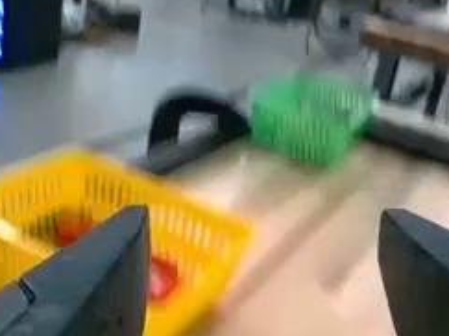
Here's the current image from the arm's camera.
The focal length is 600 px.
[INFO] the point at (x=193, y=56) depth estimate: 3979 mm
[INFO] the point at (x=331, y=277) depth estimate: 444 mm
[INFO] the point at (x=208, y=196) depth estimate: 531 mm
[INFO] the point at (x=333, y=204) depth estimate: 560 mm
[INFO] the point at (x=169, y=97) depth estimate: 646 mm
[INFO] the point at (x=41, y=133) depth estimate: 2708 mm
